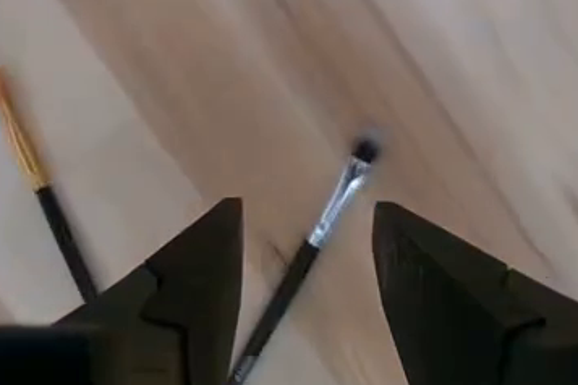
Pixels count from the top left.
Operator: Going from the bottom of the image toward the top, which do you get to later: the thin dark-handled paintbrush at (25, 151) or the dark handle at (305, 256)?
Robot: The thin dark-handled paintbrush.
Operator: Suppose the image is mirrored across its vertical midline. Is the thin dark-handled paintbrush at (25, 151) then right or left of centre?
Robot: Right.
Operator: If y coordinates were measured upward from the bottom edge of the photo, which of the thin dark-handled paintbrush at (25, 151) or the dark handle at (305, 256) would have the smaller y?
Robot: The dark handle.
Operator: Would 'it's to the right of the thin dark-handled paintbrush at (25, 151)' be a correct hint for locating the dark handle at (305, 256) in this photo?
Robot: Yes.
